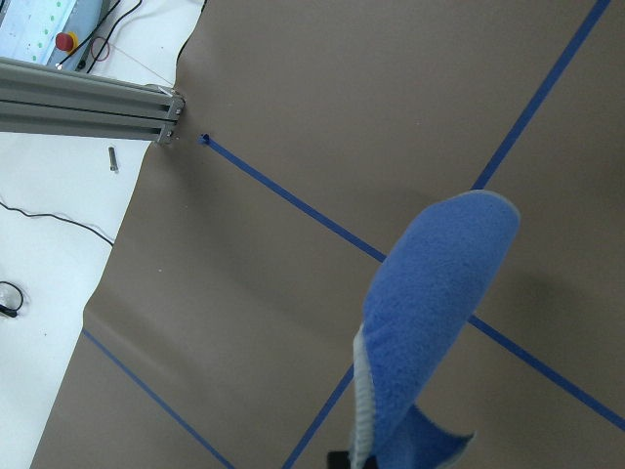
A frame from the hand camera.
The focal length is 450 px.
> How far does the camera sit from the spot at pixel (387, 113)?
Estimated at 494 mm.
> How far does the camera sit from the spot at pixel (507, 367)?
Estimated at 481 mm.
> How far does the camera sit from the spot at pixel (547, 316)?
Estimated at 458 mm.
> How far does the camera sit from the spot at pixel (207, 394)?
Estimated at 659 mm.
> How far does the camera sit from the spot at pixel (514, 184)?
Estimated at 453 mm.
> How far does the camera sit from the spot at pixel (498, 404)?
Estimated at 490 mm.
